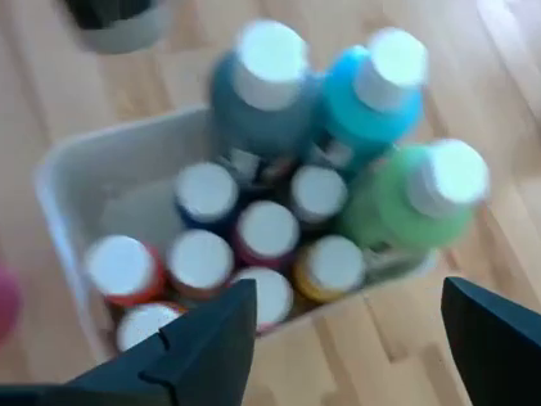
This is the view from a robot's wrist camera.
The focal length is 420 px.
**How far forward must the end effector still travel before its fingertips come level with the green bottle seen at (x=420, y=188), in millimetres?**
71

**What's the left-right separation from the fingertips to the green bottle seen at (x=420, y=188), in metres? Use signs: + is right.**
+0.030

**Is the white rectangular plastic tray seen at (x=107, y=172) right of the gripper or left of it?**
left

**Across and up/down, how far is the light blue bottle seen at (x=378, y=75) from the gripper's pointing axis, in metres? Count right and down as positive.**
[+0.013, -0.054]

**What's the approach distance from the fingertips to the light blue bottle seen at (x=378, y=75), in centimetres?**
8.7

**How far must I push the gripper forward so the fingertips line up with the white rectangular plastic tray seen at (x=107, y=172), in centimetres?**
16.0

